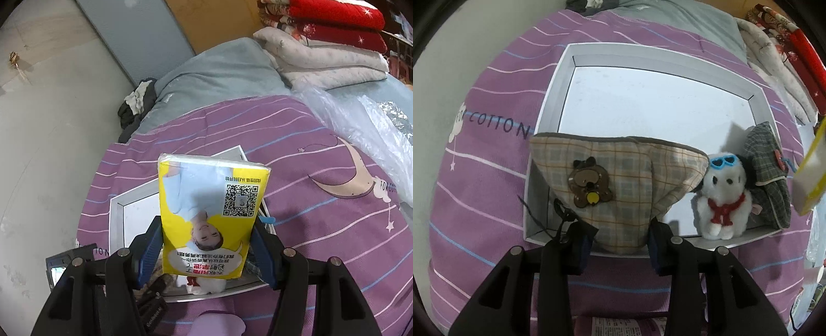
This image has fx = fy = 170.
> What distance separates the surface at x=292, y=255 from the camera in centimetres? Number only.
7
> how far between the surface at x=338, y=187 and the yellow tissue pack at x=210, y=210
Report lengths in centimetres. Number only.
19
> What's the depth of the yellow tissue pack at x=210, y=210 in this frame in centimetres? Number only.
10
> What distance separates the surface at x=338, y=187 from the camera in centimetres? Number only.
17
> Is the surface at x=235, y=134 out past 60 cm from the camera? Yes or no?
No.
